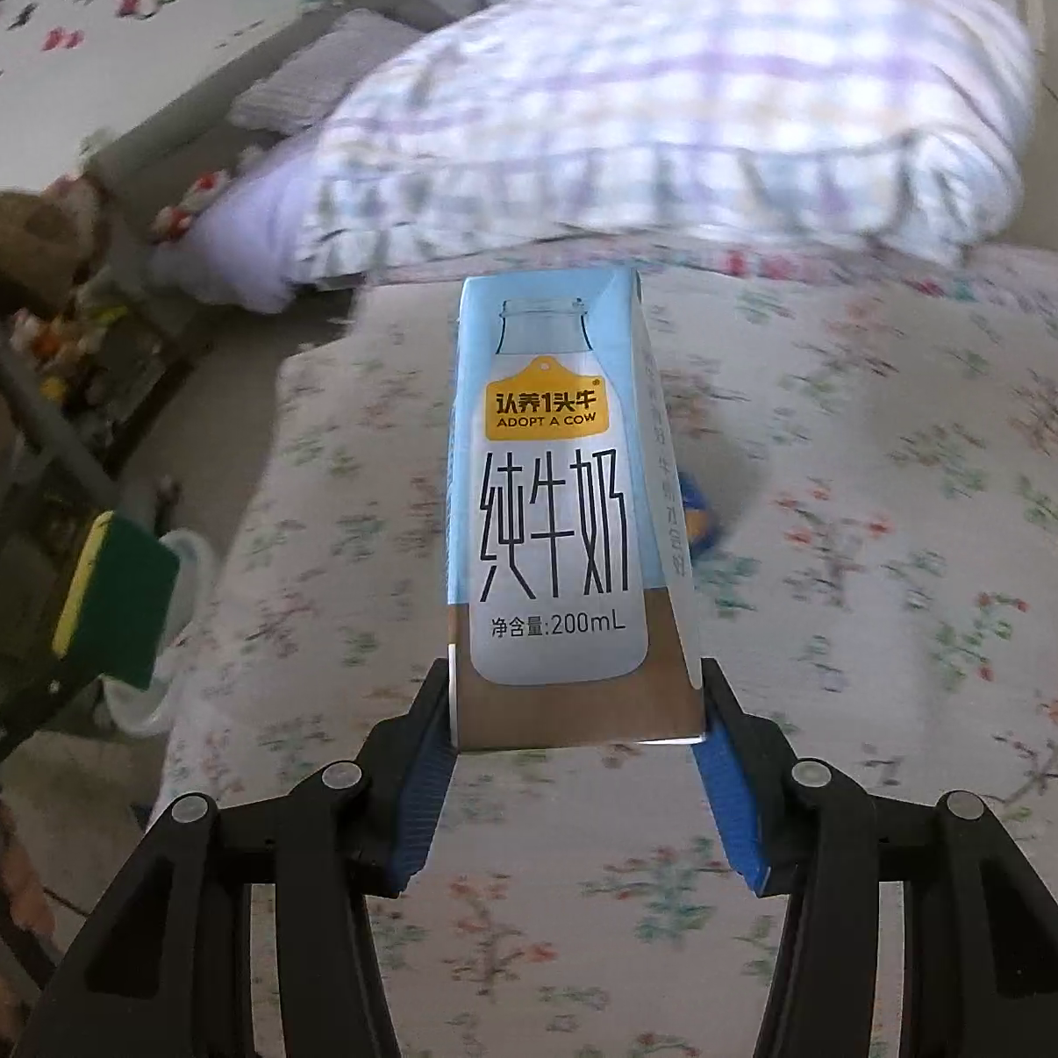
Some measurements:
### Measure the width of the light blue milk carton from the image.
Around 48 mm

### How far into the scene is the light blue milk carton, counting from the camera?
Around 98 mm

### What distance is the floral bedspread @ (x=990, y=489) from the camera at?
Around 193 mm

